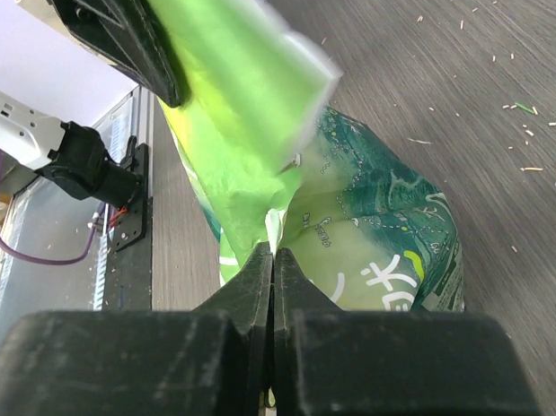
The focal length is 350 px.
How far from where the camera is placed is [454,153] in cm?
30.5

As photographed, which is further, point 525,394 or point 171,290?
point 171,290

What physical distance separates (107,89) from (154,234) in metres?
0.443

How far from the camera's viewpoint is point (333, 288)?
0.156 meters

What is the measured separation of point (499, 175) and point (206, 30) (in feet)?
0.824

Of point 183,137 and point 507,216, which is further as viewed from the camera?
point 507,216

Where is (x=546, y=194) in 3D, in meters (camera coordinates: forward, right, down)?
(0.253, 0.196, -0.010)

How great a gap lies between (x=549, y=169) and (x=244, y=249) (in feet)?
0.804

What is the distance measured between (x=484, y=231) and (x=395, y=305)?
0.161 metres

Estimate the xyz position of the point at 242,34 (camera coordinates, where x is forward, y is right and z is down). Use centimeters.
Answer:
(13.4, -1.4, -6.7)

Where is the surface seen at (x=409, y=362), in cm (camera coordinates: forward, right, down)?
(3.1, 1.2, 1.4)

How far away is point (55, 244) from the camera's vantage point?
2.264ft

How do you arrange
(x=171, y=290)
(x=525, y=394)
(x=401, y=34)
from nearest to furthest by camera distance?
(x=525, y=394) → (x=401, y=34) → (x=171, y=290)

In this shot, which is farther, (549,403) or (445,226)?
(549,403)

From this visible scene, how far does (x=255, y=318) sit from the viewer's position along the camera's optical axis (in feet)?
0.242

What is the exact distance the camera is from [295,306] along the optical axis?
8.3 centimetres

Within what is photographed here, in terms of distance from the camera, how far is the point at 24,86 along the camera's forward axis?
0.722m

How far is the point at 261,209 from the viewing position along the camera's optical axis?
153 millimetres

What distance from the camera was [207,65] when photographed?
14.3 centimetres

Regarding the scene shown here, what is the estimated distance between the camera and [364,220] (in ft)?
0.593

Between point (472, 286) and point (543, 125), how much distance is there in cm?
14.0

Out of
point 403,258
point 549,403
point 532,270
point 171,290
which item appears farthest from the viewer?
point 171,290

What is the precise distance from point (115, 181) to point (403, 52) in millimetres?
436
